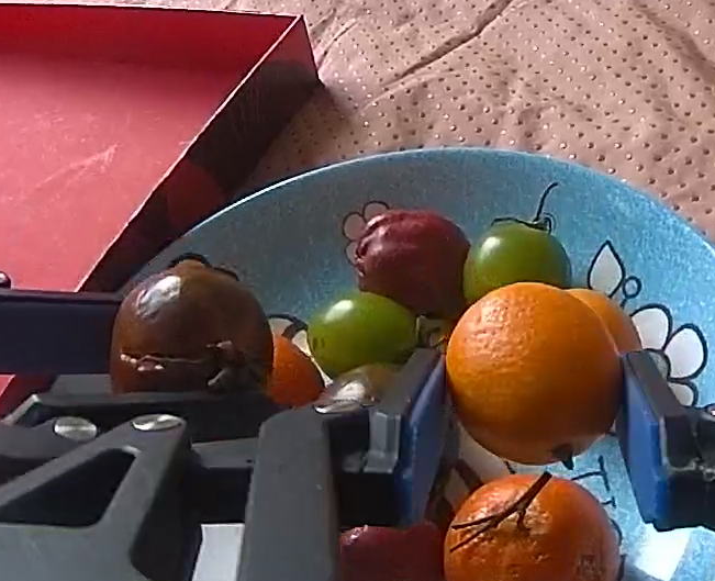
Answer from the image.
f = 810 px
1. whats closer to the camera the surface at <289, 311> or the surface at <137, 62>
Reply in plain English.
That's the surface at <289, 311>.
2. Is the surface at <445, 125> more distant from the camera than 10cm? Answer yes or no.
Yes
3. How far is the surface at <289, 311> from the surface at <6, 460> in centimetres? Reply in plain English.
My estimate is 15.8cm.
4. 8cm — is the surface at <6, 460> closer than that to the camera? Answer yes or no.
No
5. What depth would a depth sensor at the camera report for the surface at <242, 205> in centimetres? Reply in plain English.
Estimated at 27.1cm.
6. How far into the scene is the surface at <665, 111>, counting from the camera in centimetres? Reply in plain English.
It's about 25.9cm away.
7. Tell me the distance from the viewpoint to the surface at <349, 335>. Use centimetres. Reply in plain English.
Roughly 22.5cm.
